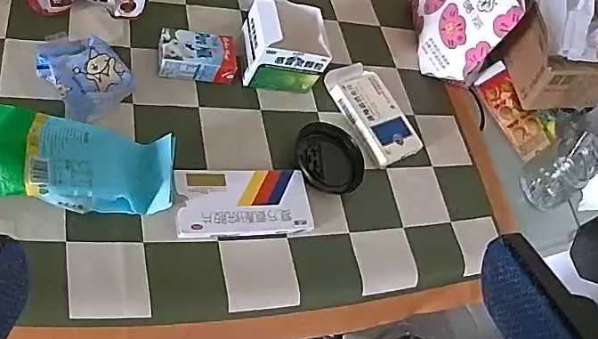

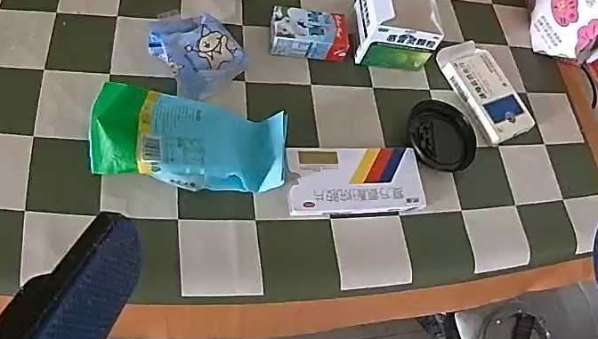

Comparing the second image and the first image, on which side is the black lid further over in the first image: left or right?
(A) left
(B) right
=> (A)
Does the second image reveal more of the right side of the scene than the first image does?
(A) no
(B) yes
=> (A)
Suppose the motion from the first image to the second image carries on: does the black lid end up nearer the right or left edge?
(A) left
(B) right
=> (B)
